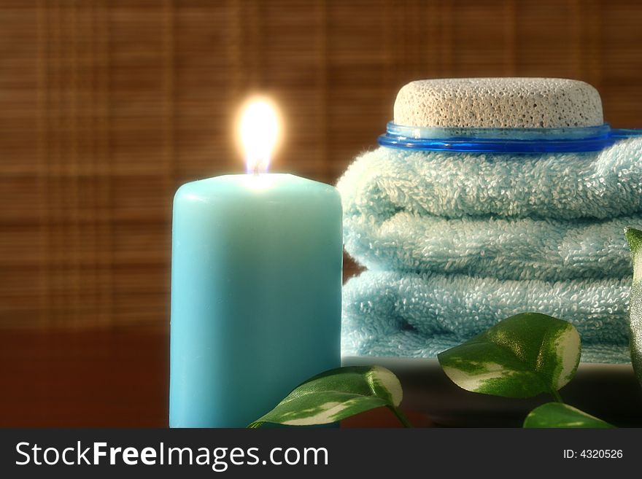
Q1. What is the maximum extent of the blue candle at pixel (250, 295)?
A: 11.6 centimetres
B: 5.8 centimetres
C: 8.2 centimetres
A1. C

Q2. Does the blue candle at pixel (250, 295) measure wider than 3.3 centimetres across?
A: No
B: Yes
A2. B

Q3. Quick check: how far is the green leaf at pixel (336, 396) from the folded blue towel at pixel (492, 246)?
A: 15.8 centimetres
B: 9.9 centimetres
C: 25.3 centimetres
A3. B

Q4. The blue candle at pixel (250, 295) is how far from the camera?
A: 42.7 centimetres
B: 22.8 centimetres
A4. A

Q5. Distance between the blue candle at pixel (250, 295) and the beige pumice stone at pixel (499, 103) please
A: 4.9 centimetres
B: 7.7 centimetres
C: 19.0 centimetres
D: 12.1 centimetres
A5. D

